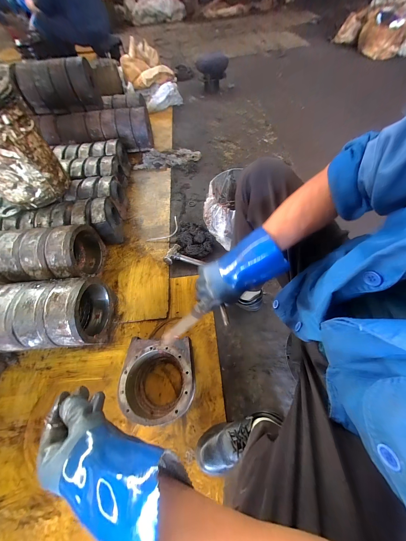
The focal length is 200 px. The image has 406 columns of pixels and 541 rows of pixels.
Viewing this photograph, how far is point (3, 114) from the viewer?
23.57 inches

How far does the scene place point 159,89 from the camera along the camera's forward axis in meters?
1.780

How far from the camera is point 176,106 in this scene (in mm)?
1931

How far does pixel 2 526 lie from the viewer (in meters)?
0.514

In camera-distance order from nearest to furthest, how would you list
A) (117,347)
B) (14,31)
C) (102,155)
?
(117,347), (102,155), (14,31)

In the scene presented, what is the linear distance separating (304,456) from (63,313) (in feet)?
2.096

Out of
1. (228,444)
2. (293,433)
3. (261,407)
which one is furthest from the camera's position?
(261,407)

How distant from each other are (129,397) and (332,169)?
0.762 meters

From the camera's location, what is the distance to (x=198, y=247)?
914 millimetres

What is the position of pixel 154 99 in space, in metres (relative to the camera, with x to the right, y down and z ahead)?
(-0.439, -1.546, 1.761)

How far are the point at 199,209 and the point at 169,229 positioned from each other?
21.6cm

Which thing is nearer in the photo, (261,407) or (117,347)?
(261,407)

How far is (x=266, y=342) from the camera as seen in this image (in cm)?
72.6

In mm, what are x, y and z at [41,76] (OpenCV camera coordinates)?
(-857, -1030, 1037)

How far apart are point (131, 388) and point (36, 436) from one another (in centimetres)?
33.5

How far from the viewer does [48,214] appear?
2.765ft

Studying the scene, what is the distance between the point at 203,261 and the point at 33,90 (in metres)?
1.308

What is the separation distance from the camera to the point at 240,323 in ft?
2.497

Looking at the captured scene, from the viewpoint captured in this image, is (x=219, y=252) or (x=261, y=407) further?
(x=219, y=252)

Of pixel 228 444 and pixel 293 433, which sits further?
pixel 228 444

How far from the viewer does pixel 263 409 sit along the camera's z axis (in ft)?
2.061

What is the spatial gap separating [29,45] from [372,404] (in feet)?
8.270

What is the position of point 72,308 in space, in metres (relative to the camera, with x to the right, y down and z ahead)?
(-0.386, 0.114, 0.575)
